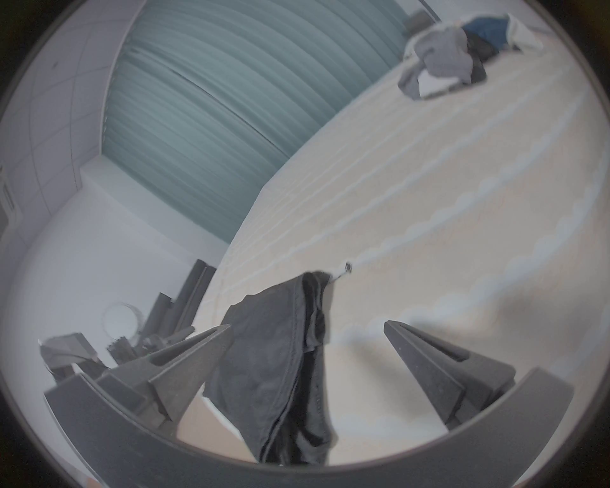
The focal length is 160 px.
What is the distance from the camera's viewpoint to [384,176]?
219mm

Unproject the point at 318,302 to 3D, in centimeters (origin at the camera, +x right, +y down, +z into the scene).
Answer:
(1.5, 6.3, 17.1)

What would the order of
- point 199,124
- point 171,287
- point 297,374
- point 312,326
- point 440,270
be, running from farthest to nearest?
1. point 171,287
2. point 199,124
3. point 312,326
4. point 297,374
5. point 440,270

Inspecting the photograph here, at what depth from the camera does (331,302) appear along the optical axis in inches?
6.80

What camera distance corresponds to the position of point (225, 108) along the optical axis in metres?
1.130

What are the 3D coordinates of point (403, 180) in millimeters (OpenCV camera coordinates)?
(127, -82, 185)

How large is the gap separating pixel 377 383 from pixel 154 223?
8.679 ft

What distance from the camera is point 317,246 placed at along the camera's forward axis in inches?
9.95

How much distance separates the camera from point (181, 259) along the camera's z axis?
187.7cm

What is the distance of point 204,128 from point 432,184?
1897 mm

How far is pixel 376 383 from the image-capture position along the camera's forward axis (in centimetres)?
9.2

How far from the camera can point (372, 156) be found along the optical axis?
275 mm

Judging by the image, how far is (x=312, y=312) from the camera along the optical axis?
0.166 m

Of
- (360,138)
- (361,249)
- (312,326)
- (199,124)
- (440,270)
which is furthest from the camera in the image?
(199,124)

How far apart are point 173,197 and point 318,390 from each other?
2633 mm

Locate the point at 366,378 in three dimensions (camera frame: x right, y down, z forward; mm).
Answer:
(48, 103, 100)

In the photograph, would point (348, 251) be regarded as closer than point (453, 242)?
No

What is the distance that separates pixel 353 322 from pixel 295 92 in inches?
62.46

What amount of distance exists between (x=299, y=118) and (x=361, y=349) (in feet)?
5.189

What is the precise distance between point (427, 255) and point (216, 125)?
6.068 feet

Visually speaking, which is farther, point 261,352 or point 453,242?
point 261,352

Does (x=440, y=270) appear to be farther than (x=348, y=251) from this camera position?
No

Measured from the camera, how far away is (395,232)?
0.158 metres
